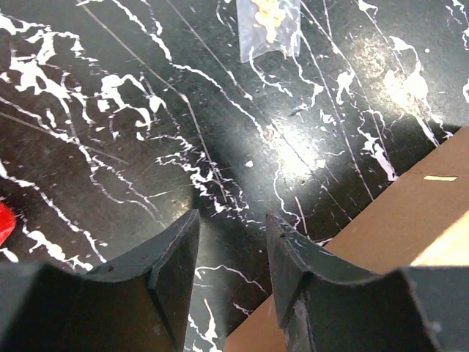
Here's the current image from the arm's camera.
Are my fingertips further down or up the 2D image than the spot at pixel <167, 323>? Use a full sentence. In the 2D image, the fingertips appear further up.
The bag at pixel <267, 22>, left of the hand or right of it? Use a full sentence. To bring the tool in line with the bag, nudge it right.
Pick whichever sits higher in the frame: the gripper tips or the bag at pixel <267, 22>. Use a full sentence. In the frame, the bag at pixel <267, 22> appears higher than the gripper tips.
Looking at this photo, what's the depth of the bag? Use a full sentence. Looking through the camera, the bag is about 7.0 inches away.
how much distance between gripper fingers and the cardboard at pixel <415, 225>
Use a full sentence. The straight-line distance between the gripper tips and the cardboard at pixel <415, 225> is 3.5 inches.
